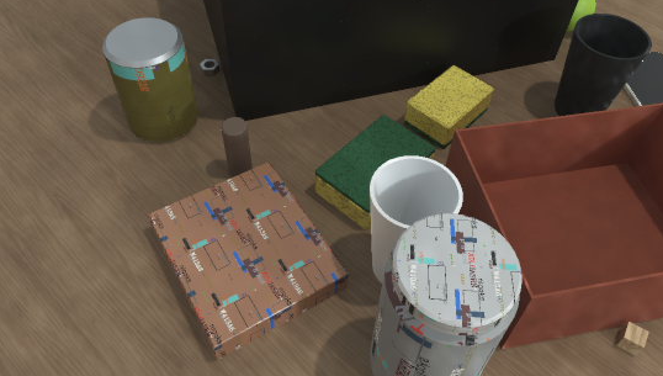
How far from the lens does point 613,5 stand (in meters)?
0.79

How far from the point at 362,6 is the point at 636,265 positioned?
0.35 m

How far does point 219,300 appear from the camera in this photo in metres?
0.48

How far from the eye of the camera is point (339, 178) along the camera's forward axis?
21.47 inches

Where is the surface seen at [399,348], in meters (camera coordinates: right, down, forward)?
(0.044, 0.103, 0.383)

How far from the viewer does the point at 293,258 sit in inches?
19.77

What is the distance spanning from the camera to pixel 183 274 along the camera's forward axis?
0.49 meters

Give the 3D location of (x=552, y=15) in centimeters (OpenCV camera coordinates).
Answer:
(25.4, -19.8, 64.9)

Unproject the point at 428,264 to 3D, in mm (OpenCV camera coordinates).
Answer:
(59, 46, 356)

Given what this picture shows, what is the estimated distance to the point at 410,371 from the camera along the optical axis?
0.40 m

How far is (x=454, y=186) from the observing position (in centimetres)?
45.0

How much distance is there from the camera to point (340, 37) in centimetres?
58.2

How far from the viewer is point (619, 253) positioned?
0.54m

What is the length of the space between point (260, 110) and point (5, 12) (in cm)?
38.6

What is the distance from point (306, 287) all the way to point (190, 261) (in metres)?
0.10

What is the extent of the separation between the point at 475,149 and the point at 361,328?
0.19 meters
